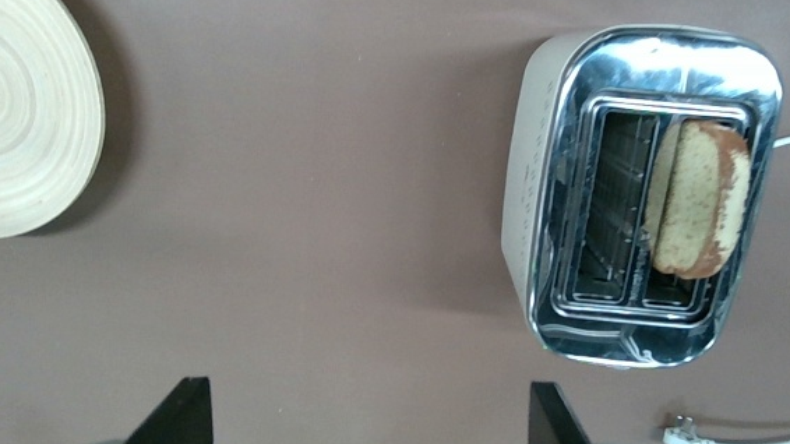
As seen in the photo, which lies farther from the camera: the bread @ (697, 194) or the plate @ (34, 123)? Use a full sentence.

Of the bread @ (697, 194) and the plate @ (34, 123), the one with the larger depth is the plate.

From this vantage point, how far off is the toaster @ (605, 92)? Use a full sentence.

From the viewpoint of this photo, the toaster @ (605, 92) is 35.7 centimetres away.

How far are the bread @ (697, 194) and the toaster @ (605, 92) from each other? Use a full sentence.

The real-world distance between the bread @ (697, 194) and the toaster @ (605, 92) is approximately 8.8 centimetres.

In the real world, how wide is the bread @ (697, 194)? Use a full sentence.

Measured across, the bread @ (697, 194) comes to 6.5 centimetres.

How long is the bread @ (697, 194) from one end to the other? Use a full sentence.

Along its longest axis, the bread @ (697, 194) measures 10.3 centimetres.

